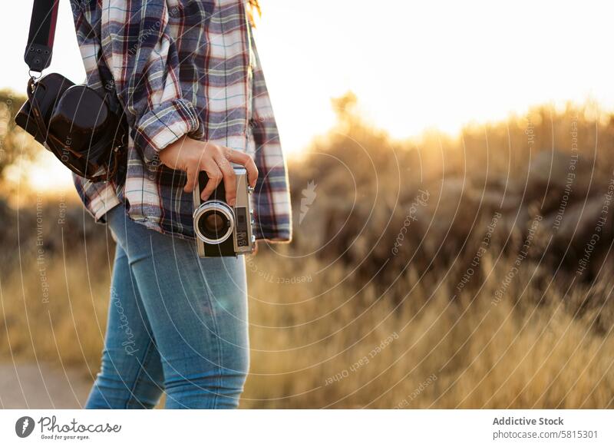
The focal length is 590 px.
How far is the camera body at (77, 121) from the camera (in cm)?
108.1
